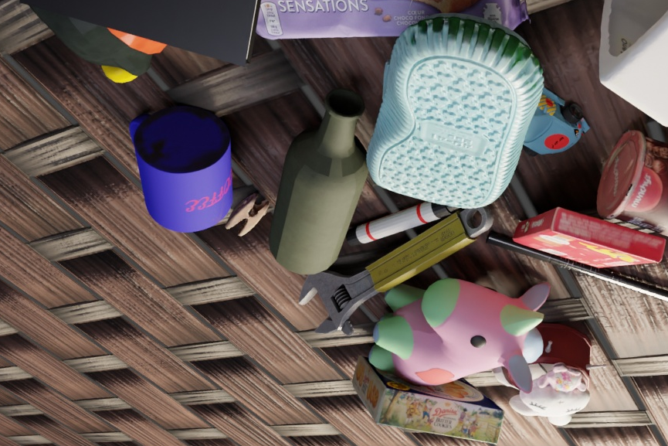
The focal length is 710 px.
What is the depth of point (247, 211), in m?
0.712
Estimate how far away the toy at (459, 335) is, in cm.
75.5
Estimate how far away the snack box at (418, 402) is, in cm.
83.0
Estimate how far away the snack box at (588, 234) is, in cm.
59.9
